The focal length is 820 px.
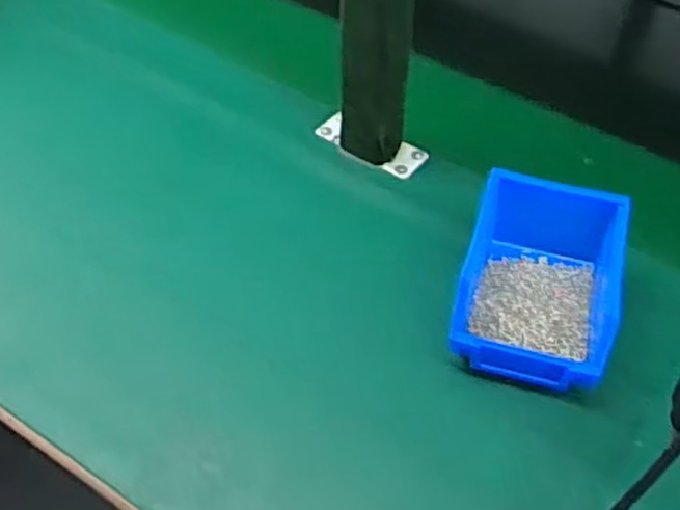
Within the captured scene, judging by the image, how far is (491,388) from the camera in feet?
1.848

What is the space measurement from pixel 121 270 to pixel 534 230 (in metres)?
0.325

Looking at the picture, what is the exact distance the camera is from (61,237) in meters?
0.669

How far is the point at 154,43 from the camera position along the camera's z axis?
2.678 feet

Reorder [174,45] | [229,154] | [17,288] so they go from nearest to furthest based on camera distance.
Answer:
[17,288], [229,154], [174,45]

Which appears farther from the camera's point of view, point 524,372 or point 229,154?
point 229,154

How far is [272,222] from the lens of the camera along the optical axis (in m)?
0.694

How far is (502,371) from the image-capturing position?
0.560 meters

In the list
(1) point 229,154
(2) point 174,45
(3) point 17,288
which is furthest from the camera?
(2) point 174,45

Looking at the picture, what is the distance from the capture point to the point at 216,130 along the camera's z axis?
2.459 feet

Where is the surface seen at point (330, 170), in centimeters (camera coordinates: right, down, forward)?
(-0.8, -7.3, 72.0)

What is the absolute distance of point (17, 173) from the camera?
709mm

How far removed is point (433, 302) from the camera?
0.621 meters

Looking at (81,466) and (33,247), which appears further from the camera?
(33,247)

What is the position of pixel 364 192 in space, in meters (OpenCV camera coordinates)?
(0.022, -0.053, 0.702)

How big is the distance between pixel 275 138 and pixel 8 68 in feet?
0.881

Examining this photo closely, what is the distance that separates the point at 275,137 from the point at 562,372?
340mm

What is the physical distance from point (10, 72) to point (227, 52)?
201 mm

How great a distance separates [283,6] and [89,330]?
43.0cm

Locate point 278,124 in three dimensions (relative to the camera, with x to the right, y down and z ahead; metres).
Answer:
(-0.055, -0.119, 0.754)

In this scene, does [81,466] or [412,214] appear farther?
[412,214]

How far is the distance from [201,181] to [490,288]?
271mm

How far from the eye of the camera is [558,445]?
53.9 centimetres
